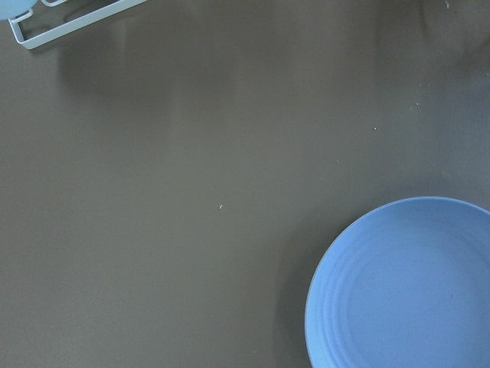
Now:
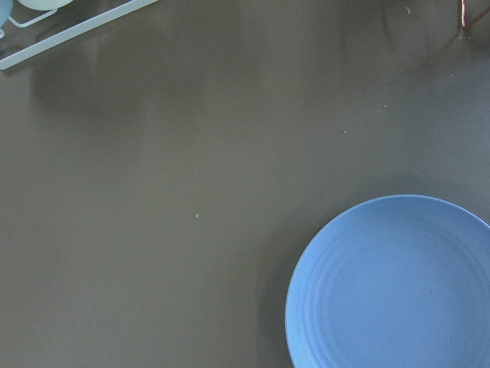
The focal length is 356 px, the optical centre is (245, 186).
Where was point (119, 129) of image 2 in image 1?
[145, 116]
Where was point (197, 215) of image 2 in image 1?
[220, 206]
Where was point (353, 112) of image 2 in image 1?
[384, 109]
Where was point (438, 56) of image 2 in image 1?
[475, 55]
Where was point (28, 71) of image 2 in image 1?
[55, 52]
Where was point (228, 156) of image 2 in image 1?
[254, 148]
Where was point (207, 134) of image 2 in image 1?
[234, 125]
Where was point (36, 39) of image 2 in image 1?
[64, 19]
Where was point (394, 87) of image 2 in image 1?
[428, 85]
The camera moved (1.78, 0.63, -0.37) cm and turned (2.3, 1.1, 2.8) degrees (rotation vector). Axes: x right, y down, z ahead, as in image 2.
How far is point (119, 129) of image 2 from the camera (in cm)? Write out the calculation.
Match in image 1: (145, 116)
Lens distortion: small
Corrected for the turn = (145, 116) rotated by (-2.3, -1.1, -2.8) degrees = (135, 135)
Disparity in x = 135 - 119 = 16 px
Pixels from centre = 135 - 245 = -110 px
Depth = (focal length * move right - pixels from centre * move ahead) / disparity = (356 * 1.78 - (-110) * (-0.37)) / 16 = (633.68 - 40.7) / 16 = 592.98 / 16 = 37.1 cm
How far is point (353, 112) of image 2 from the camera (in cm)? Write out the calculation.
Match in image 1: (384, 109)
Lens distortion: small
Corrected for the turn = (384, 109) rotated by (-2.3, -1.1, -2.8) degrees = (372, 118)
Disparity in x = 372 - 353 = 19 px
Pixels from centre = 372 - 245 = 127 px
Depth = (focal length * move right - pixels from centre * move ahead) / disparity = (356 * 1.78 - 127 * (-0.37)) / 19 = (633.68 - (-46.99)) / 19 = 680.67 / 19 = 35.8 cm
